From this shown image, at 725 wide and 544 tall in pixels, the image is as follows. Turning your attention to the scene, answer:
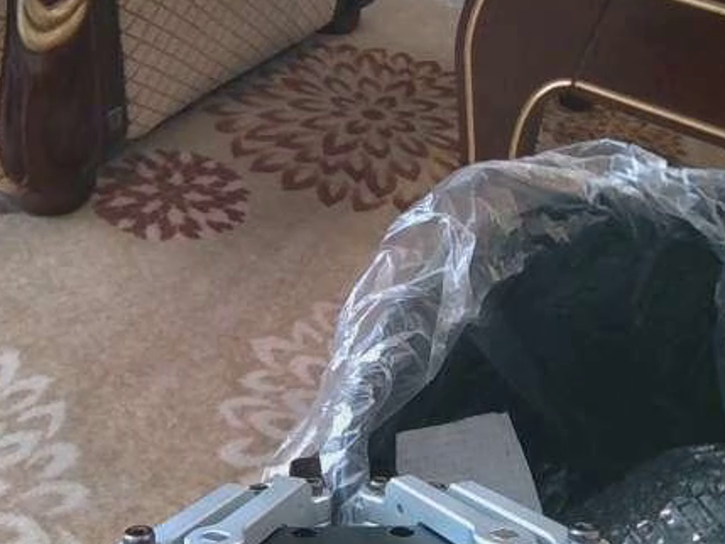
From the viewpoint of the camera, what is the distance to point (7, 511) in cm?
54.5

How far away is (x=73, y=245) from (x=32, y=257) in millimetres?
51

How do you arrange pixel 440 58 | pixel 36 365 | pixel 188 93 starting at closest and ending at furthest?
pixel 36 365
pixel 188 93
pixel 440 58

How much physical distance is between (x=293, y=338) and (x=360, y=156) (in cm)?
42.7

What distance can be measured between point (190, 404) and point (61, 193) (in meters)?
0.351

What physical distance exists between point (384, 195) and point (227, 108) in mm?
324

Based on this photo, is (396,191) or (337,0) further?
(337,0)

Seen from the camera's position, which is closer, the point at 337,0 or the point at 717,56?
the point at 717,56

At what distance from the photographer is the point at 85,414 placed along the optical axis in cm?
63.2

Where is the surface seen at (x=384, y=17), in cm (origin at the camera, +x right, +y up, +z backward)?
(4.6, 57.1, -154.8)

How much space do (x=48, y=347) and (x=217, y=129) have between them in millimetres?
509

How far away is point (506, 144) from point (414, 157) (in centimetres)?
41.5

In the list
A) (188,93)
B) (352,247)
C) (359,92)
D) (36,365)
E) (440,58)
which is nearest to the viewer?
(36,365)

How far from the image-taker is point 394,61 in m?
1.381

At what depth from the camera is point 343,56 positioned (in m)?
1.360

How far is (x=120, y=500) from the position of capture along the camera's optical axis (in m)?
0.573

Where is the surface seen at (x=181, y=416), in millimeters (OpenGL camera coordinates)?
(-183, -147, -655)

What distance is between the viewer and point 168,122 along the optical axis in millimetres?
1062

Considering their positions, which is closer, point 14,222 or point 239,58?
point 14,222

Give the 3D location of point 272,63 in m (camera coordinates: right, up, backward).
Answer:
(-0.172, 0.395, -1.281)

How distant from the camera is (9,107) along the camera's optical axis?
2.316ft

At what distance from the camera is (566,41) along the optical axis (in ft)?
2.057

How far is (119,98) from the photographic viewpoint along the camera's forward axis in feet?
2.807
